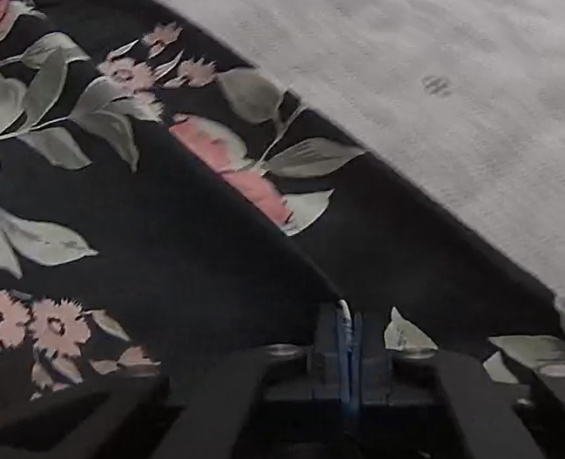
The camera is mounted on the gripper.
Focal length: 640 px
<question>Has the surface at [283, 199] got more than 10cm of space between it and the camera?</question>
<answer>Yes</answer>
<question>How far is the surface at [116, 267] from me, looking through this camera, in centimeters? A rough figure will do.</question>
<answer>Around 16cm.</answer>
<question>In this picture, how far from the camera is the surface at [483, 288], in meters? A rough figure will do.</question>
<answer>Roughly 0.17m.</answer>
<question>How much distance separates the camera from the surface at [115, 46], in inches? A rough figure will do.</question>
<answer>Depth: 10in.</answer>
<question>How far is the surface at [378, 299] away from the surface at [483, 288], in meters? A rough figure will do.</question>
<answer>Best guess: 0.03m.</answer>
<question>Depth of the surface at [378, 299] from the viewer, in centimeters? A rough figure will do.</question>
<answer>Estimated at 17cm.</answer>
